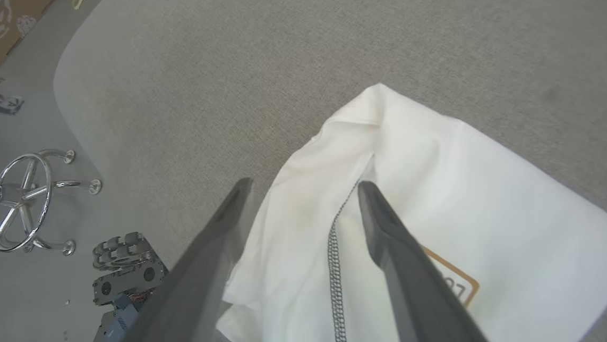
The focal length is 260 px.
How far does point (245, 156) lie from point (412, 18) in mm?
196

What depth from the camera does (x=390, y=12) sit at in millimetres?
238

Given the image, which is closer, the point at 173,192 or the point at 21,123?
the point at 173,192

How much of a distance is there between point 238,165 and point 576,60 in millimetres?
281

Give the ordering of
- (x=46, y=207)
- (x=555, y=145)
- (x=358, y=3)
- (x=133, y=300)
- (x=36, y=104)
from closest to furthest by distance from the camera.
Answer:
1. (x=555, y=145)
2. (x=358, y=3)
3. (x=133, y=300)
4. (x=46, y=207)
5. (x=36, y=104)

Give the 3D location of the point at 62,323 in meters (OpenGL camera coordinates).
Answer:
(-0.782, -0.496, -0.807)

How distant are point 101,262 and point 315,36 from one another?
0.61 metres

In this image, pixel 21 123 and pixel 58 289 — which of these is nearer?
pixel 58 289

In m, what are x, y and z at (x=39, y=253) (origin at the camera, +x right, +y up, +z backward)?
(-0.978, -0.309, -0.915)

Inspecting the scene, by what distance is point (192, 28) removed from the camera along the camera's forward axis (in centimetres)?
30.6

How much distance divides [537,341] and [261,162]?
21.7 cm

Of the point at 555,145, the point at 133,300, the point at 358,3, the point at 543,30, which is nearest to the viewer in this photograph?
the point at 555,145

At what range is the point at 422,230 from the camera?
0.543 feet

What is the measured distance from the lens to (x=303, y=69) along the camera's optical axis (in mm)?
245

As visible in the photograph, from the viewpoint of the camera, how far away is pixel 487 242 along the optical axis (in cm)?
15.9

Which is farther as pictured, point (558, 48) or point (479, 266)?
point (558, 48)

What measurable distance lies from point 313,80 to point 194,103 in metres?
0.13

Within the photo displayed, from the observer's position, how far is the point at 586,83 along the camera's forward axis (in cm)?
18.0

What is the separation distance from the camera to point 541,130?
0.586 feet

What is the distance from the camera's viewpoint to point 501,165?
164 millimetres

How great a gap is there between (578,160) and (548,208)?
0.05 m

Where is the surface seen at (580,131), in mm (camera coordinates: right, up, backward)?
(188, 27, -173)

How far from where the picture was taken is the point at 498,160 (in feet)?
0.54
